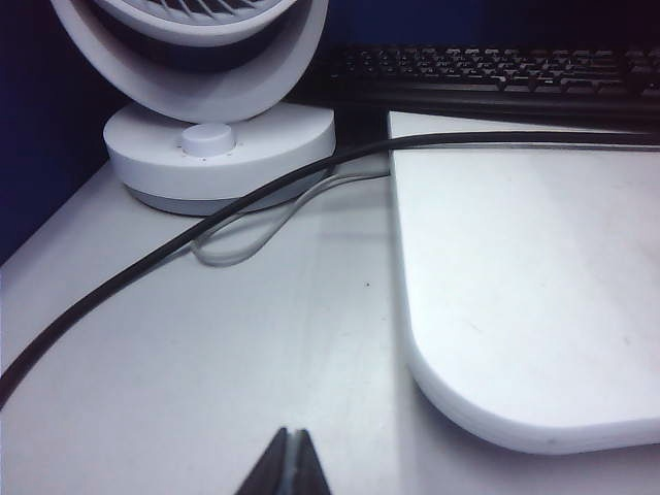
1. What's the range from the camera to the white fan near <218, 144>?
The camera is 35.5 cm from the white fan near <218, 144>.
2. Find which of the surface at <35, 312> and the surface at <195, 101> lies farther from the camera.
It's the surface at <195, 101>.
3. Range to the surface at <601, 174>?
Its depth is about 30.3 cm.
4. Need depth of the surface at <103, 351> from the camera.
Roughly 26.7 cm.
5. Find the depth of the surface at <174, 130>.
The depth is 38.4 cm.
